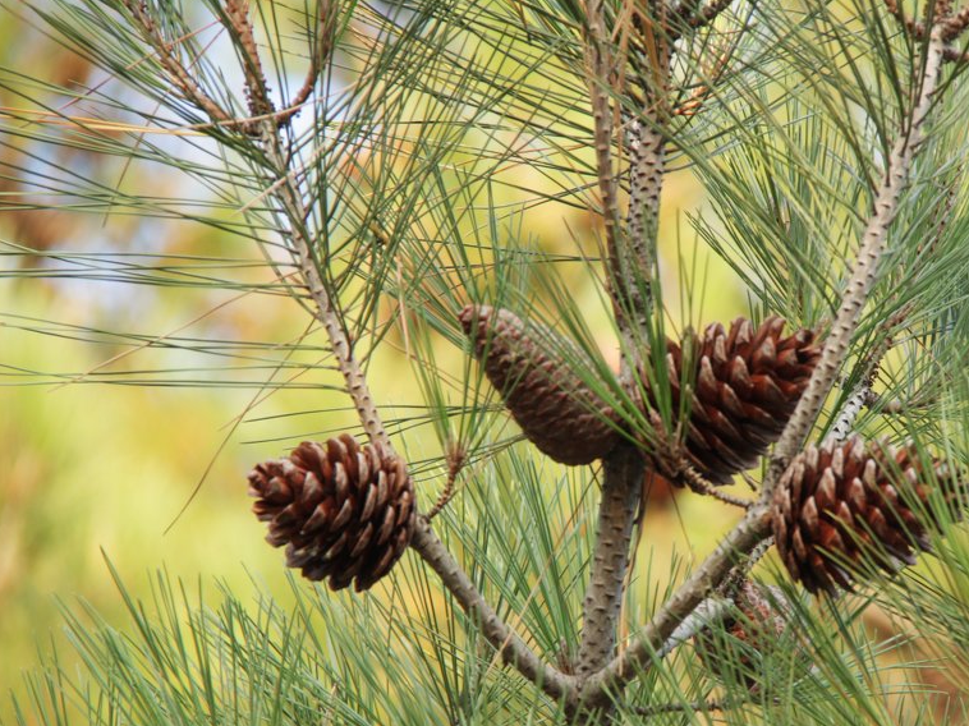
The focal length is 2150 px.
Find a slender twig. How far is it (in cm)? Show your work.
Location: (370, 410)
Edges: (249, 42), (558, 701)
Size in the image = √((558 - 249)² + (701 - 42)²) = 728 px
Actual size ≈ 29.9 cm
Distance = focal length · actual size / size in the image = 2150 · 29.9 / 728 = 88.3 cm
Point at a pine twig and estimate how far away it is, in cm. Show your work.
Location: (808, 399)
Edges: (619, 688), (941, 49)
Size in the image = √((941 - 619)² + (688 - 49)²) = 716 px
Actual size ≈ 27.8 cm
Distance = focal length · actual size / size in the image = 2150 · 27.8 / 716 = 83.5 cm
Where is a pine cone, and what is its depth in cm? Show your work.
Location: (857, 510)
Edges: (774, 541), (954, 473)
Size in the image = √((954 - 774)² + (541 - 473)²) = 192 px
Actual size ≈ 7.0 cm
Distance = focal length · actual size / size in the image = 2150 · 7.0 / 192 = 78.4 cm
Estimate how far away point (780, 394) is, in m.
0.84
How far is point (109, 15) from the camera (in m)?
0.91
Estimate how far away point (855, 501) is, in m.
0.78
